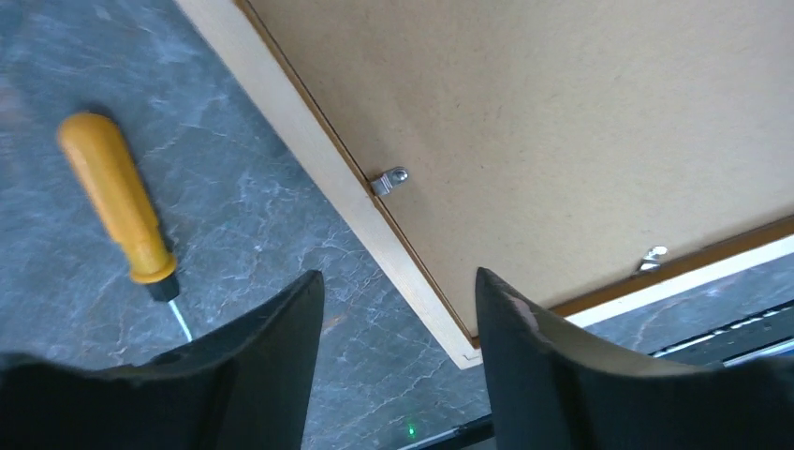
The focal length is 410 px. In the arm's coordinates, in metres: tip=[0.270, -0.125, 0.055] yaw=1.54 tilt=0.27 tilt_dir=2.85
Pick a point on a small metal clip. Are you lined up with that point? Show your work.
Small metal clip: pixel (389, 179)
Spot straight below the gripper: (393, 233)
Error right in the picture ≈ -0.002 m
Error up in the picture ≈ 0.022 m
Picture right, in the arm's axes = (cos(yaw), sin(yaw)) = (cos(1.54), sin(1.54)) = (0.031, 1.000)
Picture up, in the arm's axes = (-sin(yaw), cos(yaw)) = (-1.000, 0.031)
Move = error right · picture right + error up · picture up = -0.002 · (0.031, 1.000) + 0.022 · (-1.000, 0.031) = (-0.022, -0.001) m
New position = tip + move = (0.270, -0.125) + (-0.022, -0.001) = (0.248, -0.126) m
Distance to move = √((-0.022)² + (-0.001)²) = 0.022 m
Lined up (within 0.02 m)? 0.022 ≥ 0.02, so no
